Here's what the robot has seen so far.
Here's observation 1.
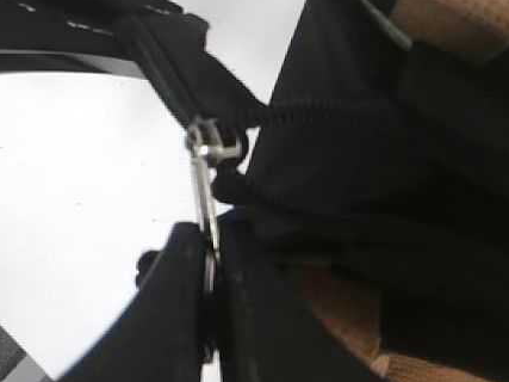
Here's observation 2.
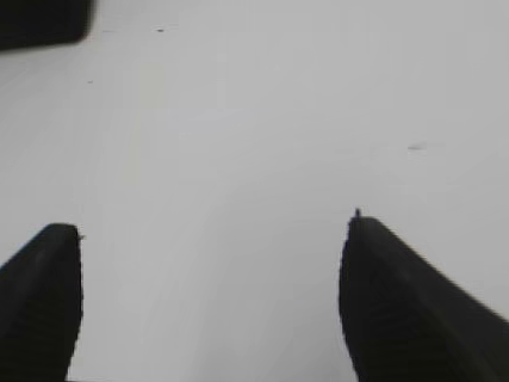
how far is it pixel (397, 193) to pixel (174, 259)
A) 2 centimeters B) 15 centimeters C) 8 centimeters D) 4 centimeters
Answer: B) 15 centimeters
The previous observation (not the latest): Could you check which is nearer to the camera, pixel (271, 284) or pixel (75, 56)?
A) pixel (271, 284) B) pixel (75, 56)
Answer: A) pixel (271, 284)
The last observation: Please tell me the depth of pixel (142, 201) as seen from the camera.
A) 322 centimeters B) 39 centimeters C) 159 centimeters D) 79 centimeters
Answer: B) 39 centimeters
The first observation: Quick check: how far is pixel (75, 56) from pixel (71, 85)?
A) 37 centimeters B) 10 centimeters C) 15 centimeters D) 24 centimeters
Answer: D) 24 centimeters
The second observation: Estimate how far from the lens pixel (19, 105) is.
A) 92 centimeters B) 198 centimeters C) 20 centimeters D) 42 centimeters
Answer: D) 42 centimeters
